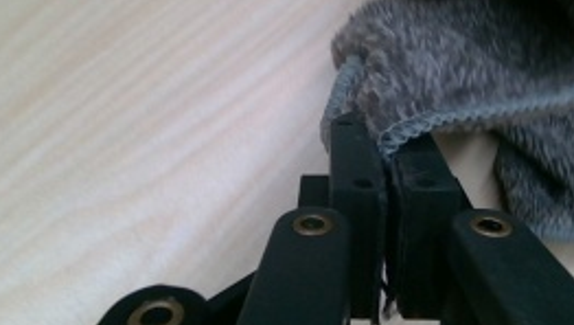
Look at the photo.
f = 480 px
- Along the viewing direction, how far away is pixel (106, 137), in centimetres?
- 19.3 cm.
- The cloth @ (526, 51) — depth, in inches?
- 6.0 in.
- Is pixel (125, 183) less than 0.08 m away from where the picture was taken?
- Nope.
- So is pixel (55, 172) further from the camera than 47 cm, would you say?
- Nope.
